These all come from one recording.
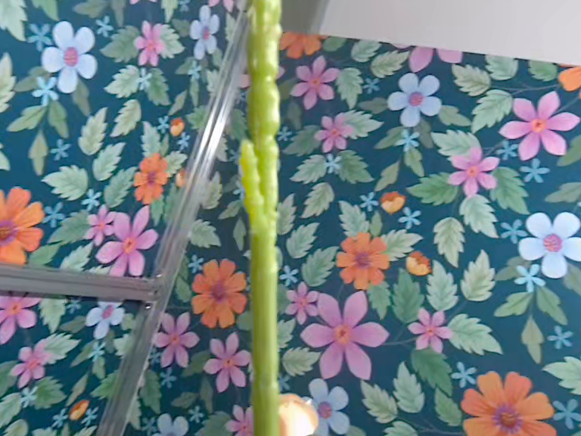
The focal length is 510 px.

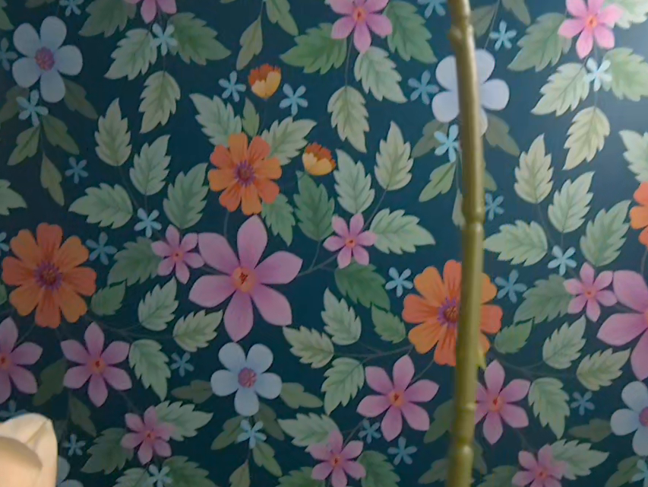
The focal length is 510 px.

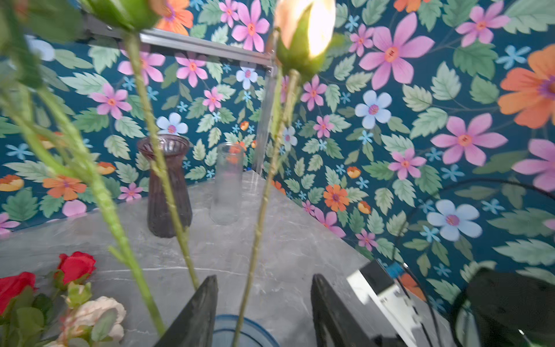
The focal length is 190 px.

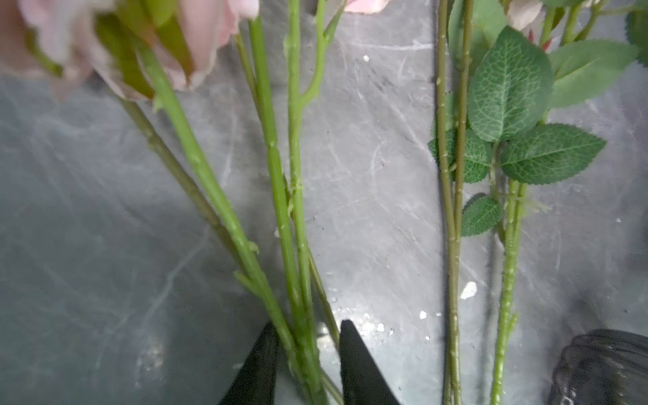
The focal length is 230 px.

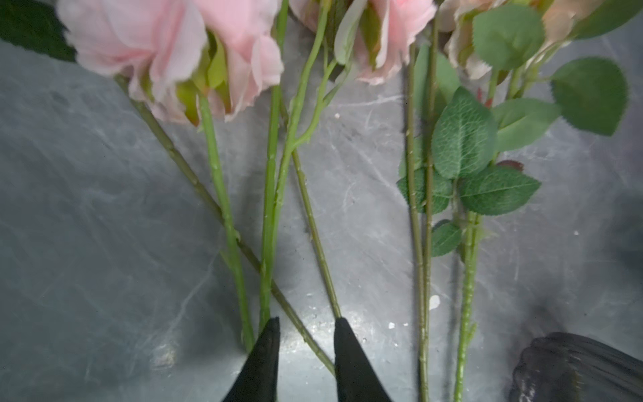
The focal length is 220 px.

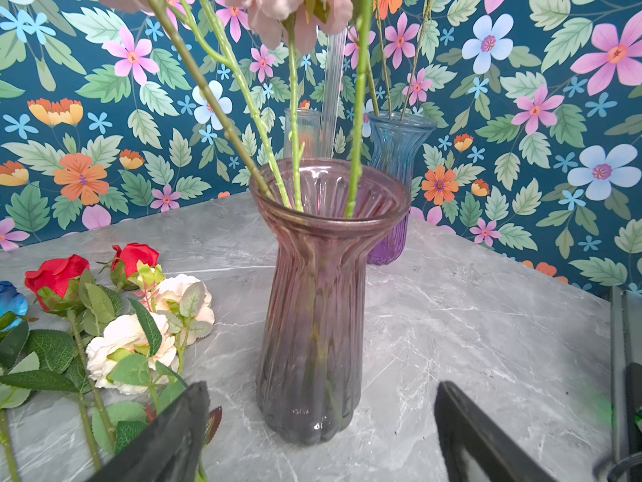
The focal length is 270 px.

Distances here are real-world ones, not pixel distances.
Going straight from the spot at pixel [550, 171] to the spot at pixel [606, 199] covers 3.8 inches.
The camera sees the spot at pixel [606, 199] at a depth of 18.3 inches.
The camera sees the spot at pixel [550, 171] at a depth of 20.1 inches.
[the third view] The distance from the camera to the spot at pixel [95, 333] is 10.5 inches.
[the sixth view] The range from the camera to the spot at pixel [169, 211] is 21.8 inches.
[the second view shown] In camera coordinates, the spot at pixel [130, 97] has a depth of 27.6 inches.
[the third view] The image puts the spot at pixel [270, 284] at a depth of 16.6 inches.
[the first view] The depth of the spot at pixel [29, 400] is 31.5 inches.
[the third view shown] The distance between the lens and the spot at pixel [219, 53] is 21.1 inches.
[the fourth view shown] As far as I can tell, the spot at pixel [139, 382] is 3.3 inches from the camera.
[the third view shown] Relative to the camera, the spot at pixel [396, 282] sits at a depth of 9.2 inches.
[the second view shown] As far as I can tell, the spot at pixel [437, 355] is 24.0 inches from the camera.
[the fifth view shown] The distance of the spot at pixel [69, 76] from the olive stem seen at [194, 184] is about 2.7 inches.
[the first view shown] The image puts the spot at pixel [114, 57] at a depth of 29.5 inches.
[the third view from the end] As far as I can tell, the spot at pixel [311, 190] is 4.2 inches from the camera.
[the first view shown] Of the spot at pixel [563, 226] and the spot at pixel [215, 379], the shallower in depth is the spot at pixel [563, 226].
